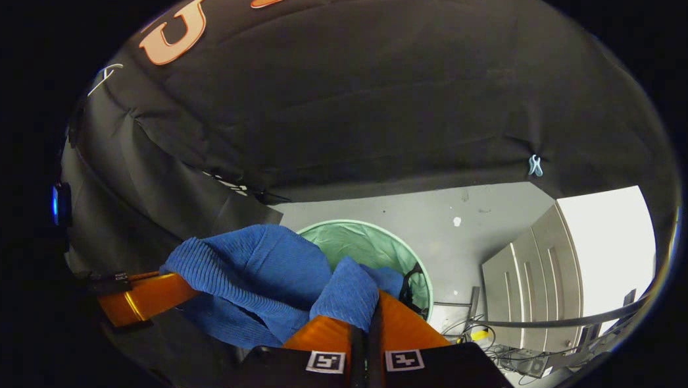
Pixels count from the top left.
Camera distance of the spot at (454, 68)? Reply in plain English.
It's roughly 50.5cm from the lens.
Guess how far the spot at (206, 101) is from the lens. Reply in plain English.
The spot at (206, 101) sits about 50.9cm away.
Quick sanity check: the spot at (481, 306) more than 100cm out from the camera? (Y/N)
N
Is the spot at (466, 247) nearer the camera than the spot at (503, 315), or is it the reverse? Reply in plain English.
Going with the spot at (503, 315).
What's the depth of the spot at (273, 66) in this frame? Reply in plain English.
Looks like 47.3cm.
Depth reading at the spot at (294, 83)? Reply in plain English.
Estimated at 54.0cm.
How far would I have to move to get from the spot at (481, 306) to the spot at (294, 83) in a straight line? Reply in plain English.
Around 115.4cm, point to point.
